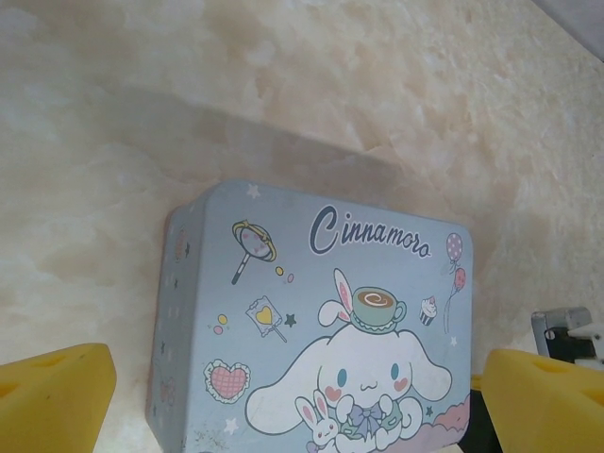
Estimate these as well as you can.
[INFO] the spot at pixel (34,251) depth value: 17 cm
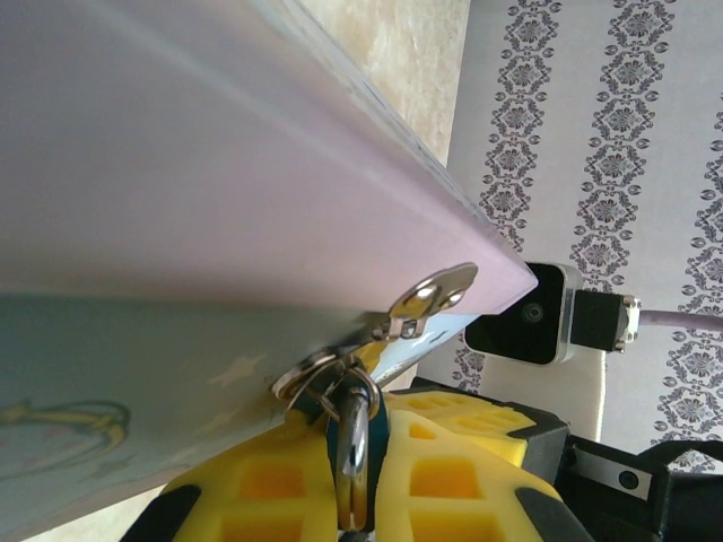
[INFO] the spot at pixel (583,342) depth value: 18 cm
